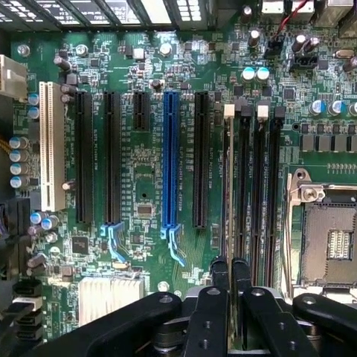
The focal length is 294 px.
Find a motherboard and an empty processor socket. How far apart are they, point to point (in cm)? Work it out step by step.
Motherboard: at (144, 186), depth ≈ 20.5 cm
Empty processor socket: at (341, 238), depth ≈ 19.8 cm
Difference across the image ≈ 14.0 cm
Depth difference = 20.5 - 19.8 = 0.7 cm
Total distance = √(difference across the image² + depth difference²) = √(14.0² + 0.7²) = 14.0 cm
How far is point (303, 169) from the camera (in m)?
0.20
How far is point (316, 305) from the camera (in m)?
0.10
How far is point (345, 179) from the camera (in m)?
0.20
